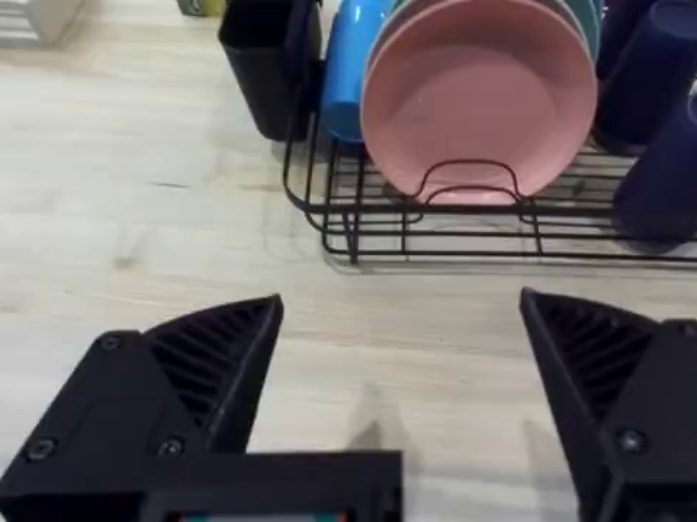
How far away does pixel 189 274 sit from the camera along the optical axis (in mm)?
444

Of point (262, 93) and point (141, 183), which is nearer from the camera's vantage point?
point (262, 93)

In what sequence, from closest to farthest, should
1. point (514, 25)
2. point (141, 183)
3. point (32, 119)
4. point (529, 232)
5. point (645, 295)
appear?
point (514, 25) < point (645, 295) < point (529, 232) < point (141, 183) < point (32, 119)

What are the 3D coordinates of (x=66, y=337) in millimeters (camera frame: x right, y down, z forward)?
(-212, 58, 423)

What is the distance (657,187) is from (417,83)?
0.19m

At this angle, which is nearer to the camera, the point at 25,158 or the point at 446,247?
the point at 446,247

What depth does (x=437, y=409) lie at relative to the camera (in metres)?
0.37

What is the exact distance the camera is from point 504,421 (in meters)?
0.36

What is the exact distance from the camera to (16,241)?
47.3cm

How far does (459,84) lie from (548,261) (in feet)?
0.53

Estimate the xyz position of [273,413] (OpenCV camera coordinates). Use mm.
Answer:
(-52, 108, 380)

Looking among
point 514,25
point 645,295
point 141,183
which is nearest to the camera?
point 514,25

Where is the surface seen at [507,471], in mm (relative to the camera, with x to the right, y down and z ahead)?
(106, 141, 348)

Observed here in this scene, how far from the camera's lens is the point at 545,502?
337mm

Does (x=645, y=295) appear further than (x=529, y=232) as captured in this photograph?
No

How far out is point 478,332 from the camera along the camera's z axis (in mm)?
399

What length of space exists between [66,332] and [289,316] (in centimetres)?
16.9

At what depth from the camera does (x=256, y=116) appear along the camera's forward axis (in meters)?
0.45

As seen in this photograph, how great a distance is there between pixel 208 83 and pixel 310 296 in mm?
279

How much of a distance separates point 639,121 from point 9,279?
1.783ft

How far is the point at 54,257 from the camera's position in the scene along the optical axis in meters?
0.46

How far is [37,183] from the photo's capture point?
0.51 m

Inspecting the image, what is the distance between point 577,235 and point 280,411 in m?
0.28
